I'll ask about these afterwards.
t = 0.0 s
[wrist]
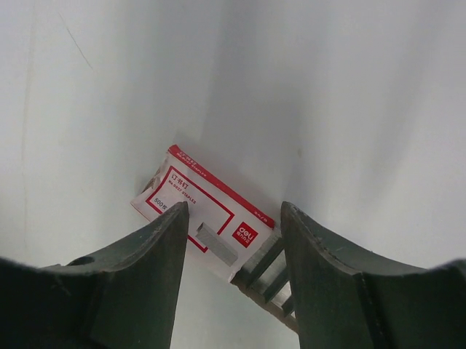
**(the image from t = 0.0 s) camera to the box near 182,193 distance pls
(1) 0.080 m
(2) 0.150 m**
(2)

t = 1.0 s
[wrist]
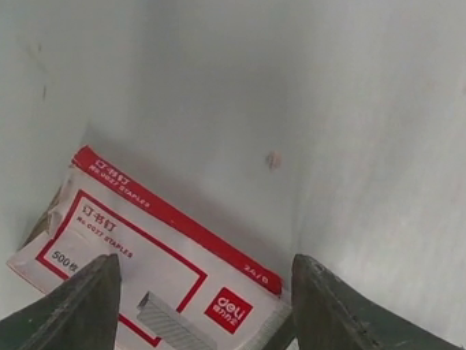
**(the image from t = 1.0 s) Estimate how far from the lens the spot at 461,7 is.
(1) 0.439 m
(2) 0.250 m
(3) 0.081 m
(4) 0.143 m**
(4)

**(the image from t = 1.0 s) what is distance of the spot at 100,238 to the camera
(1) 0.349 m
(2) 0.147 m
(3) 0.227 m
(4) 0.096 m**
(2)

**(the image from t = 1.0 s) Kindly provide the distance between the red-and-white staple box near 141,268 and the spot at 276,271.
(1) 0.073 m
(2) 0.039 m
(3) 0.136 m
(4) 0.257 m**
(2)

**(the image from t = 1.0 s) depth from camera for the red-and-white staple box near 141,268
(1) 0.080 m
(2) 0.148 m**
(2)

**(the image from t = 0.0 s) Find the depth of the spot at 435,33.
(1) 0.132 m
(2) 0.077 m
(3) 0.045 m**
(1)

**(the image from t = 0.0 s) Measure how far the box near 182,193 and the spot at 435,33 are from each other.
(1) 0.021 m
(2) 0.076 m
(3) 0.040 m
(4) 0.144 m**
(4)

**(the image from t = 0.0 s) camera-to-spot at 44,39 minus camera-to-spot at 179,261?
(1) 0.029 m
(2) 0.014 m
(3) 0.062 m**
(1)

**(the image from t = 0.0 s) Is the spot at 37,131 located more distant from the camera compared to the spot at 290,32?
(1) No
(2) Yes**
(2)

